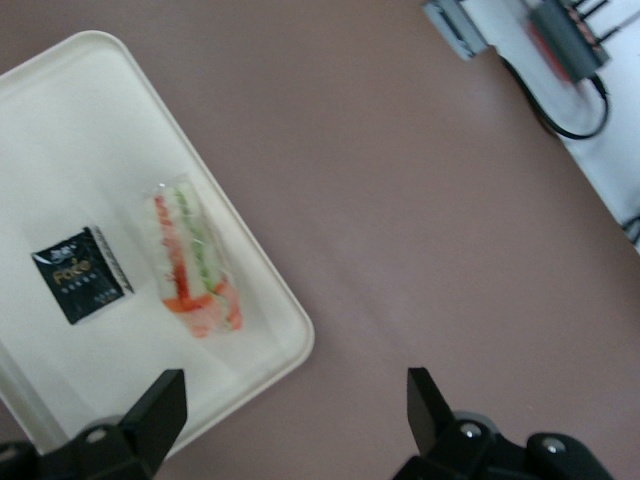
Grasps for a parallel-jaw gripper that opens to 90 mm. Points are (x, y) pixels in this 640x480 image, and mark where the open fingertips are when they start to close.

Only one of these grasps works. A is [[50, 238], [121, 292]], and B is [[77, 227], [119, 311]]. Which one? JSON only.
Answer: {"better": "B", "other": "finger_hits_object"}

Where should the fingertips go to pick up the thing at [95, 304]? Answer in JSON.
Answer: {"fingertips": [[67, 234], [113, 316]]}

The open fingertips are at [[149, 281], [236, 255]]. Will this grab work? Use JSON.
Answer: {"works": true}

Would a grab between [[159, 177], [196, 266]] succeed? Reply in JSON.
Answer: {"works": false, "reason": "finger_hits_object"}

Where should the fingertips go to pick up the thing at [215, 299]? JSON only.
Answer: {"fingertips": [[151, 282], [232, 250]]}

